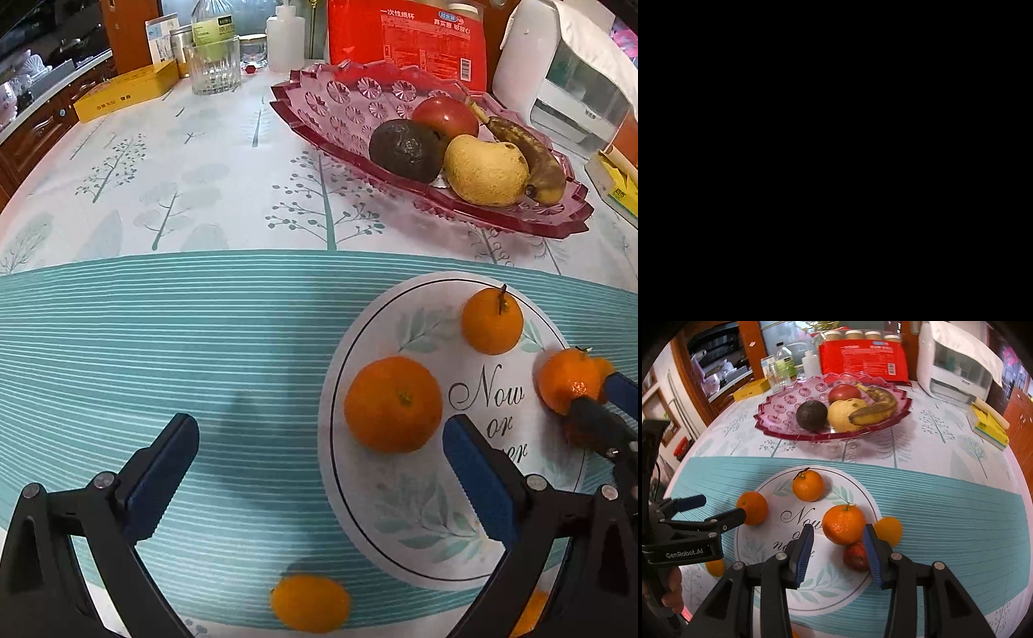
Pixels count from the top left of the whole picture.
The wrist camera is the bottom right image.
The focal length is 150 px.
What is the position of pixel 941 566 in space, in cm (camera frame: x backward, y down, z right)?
(-6.1, 4.4, 5.9)

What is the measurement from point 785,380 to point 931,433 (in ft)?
1.601

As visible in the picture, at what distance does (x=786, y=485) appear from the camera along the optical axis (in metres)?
0.210

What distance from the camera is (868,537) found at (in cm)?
10.1

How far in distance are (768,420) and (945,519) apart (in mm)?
316

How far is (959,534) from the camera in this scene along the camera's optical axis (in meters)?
0.146

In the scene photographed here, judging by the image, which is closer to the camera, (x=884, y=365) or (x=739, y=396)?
(x=884, y=365)

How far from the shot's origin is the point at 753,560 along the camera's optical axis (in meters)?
0.155

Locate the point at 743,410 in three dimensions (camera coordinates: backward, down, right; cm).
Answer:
(-39.7, -27.7, -33.6)

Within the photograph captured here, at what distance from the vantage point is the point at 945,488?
184 mm

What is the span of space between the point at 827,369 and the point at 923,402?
0.996 ft

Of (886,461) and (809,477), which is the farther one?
(886,461)

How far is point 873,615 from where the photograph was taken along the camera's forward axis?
11.5 cm

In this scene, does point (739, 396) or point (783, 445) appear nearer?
point (783, 445)

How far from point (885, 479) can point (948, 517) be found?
10.8cm

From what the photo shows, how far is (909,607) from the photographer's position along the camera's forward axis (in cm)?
4.1

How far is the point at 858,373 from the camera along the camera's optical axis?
35.1 centimetres
